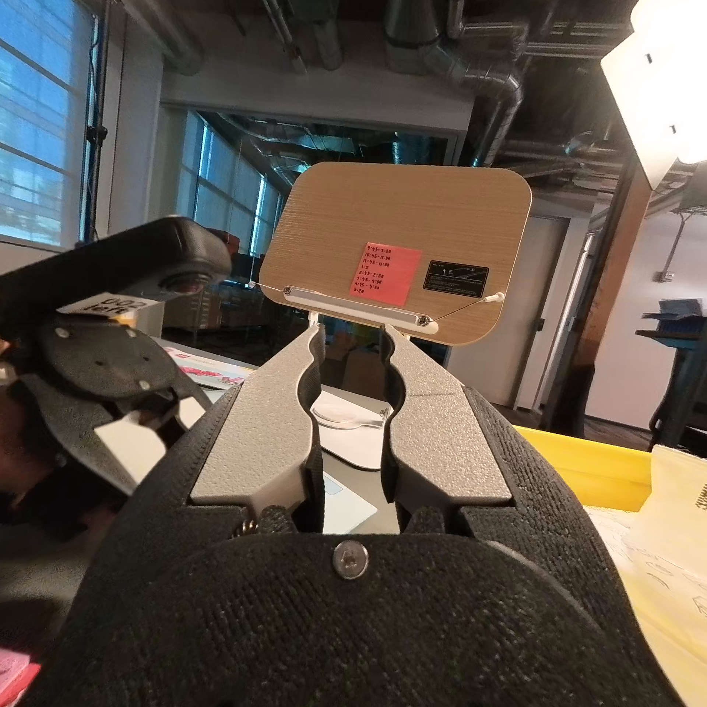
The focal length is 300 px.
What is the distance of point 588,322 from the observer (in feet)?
7.884

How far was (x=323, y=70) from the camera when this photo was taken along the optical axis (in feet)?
8.525

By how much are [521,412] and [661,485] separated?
4081mm

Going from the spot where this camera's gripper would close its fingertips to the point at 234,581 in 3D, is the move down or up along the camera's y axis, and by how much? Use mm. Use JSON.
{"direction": "down", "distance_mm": 50}

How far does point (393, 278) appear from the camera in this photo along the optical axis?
1.264 feet

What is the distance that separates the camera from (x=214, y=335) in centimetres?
404.3

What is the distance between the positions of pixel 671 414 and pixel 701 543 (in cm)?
50.3

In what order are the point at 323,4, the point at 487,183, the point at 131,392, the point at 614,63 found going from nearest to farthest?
the point at 131,392
the point at 487,183
the point at 614,63
the point at 323,4

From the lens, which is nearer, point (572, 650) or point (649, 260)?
point (572, 650)

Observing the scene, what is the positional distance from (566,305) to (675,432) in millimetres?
4110

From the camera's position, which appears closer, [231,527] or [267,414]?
[231,527]

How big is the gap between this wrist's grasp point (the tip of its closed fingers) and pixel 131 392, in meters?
0.119

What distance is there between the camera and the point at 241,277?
4420mm

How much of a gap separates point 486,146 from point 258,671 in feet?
11.591

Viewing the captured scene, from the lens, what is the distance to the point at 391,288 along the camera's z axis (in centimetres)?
38.2

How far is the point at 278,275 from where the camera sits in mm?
439

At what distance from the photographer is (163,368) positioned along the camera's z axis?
0.185 metres

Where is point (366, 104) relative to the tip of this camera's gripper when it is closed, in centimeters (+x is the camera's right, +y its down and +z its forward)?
(11.4, -214.4, 241.6)

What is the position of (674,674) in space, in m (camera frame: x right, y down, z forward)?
(0.110, 0.110, 0.101)

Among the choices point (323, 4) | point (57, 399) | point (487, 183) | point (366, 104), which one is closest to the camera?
point (57, 399)

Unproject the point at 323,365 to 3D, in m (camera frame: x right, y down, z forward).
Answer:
(-0.321, 0.125, 3.208)

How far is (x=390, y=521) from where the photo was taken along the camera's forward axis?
24.5 centimetres

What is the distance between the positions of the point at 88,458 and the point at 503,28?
3.109 metres

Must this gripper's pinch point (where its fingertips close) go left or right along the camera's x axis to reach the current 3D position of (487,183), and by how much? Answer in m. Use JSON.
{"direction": "right", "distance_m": 0.170}

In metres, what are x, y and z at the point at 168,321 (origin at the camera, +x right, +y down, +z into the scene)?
(-2.257, -0.394, 3.625)

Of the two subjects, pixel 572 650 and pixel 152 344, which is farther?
pixel 152 344

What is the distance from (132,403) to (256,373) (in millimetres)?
108
